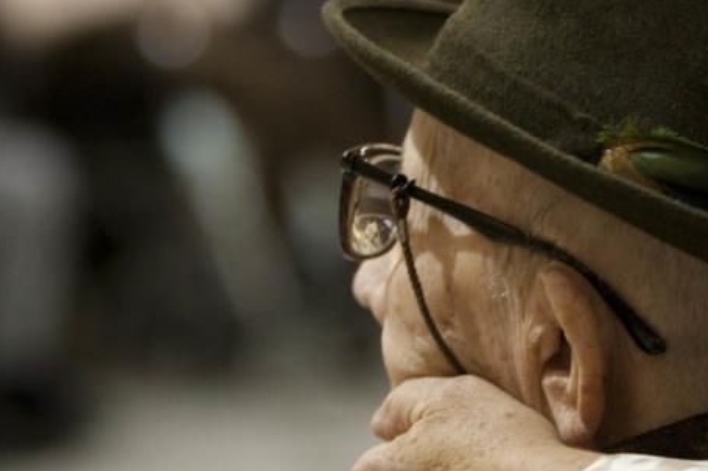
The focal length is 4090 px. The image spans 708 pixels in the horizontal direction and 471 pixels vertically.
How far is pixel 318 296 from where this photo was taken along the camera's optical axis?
1172cm

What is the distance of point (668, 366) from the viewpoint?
2.22 meters

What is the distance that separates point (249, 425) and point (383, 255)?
25.1 ft

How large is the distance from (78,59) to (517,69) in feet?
27.4

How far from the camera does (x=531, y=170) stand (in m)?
2.17

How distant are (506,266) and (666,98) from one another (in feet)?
0.64

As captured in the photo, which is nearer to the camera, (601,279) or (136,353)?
(601,279)

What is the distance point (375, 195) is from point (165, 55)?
27.3ft

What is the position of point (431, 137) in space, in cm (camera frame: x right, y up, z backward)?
(5, 6, -240)

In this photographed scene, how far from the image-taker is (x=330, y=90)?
449 inches

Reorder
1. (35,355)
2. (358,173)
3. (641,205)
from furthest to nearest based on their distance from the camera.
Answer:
(35,355)
(358,173)
(641,205)

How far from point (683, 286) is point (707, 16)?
16 centimetres

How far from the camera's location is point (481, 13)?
7.59ft

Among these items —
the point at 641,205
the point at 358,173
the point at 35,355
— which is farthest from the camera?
the point at 35,355

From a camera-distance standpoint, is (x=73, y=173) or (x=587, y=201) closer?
(x=587, y=201)

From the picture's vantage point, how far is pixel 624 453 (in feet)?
7.16

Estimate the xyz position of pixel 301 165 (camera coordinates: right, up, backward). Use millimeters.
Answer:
(-149, 197, -11553)

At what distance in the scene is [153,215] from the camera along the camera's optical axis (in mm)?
10917

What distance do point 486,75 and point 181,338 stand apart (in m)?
8.83

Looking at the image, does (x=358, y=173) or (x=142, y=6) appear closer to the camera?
(x=358, y=173)

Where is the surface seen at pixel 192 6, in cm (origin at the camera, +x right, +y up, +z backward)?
(-43, 61, -1097)

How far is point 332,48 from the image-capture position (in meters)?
11.6

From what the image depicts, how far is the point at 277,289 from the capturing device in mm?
11491
